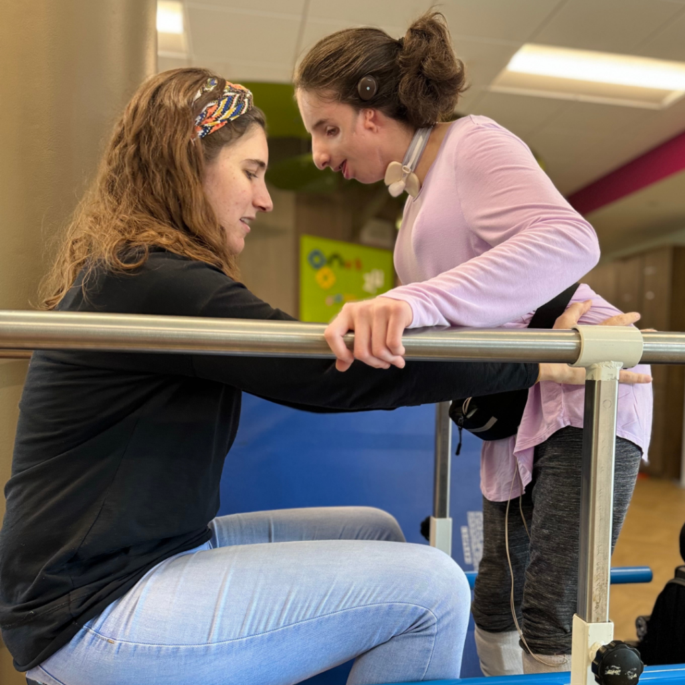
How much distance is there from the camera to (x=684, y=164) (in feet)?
16.5

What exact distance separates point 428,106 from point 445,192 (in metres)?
0.16

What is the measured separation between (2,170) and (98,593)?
81 centimetres

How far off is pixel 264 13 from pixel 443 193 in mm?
2999

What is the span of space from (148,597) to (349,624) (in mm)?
232

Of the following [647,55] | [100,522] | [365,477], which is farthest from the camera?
[647,55]

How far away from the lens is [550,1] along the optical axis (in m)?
3.24

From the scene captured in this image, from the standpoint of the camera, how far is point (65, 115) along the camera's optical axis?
3.89 feet

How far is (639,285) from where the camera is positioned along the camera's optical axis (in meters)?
6.86

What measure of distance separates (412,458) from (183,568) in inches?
50.8

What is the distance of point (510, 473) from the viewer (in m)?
1.06

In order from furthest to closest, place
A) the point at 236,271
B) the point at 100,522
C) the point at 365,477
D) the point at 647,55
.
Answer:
the point at 647,55 > the point at 365,477 > the point at 236,271 > the point at 100,522

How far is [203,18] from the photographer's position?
3500 mm

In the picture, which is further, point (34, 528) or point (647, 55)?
point (647, 55)

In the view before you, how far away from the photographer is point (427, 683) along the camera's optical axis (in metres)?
0.72

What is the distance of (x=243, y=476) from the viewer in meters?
1.86

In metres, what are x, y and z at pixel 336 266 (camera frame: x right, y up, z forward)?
(-0.06, 0.73, 6.04)

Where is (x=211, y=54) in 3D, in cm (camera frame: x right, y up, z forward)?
(-83, 182, 395)

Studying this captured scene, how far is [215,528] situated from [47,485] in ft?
1.19

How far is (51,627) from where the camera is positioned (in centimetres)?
69

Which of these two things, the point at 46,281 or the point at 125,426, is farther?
the point at 46,281

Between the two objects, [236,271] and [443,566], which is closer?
[443,566]

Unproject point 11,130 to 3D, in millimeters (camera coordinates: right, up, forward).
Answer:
(-606, 387, 1142)
